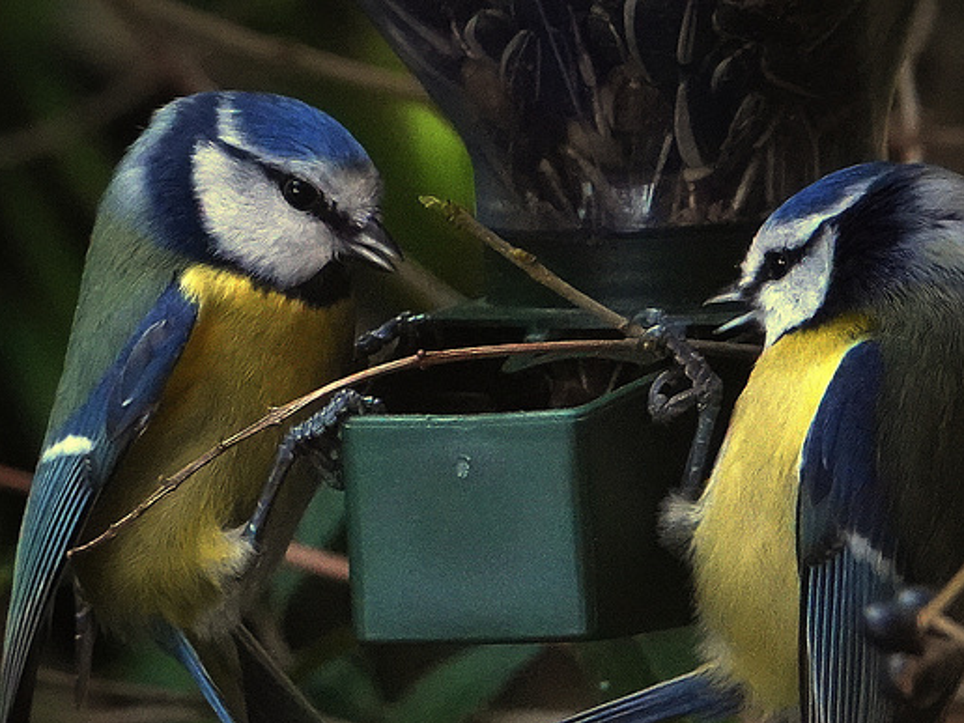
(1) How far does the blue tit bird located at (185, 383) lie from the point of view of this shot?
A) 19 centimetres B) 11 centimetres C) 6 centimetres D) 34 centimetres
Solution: D
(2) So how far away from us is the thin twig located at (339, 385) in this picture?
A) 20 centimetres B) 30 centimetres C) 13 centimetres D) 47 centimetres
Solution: B
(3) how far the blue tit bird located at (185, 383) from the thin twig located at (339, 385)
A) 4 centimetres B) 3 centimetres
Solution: A
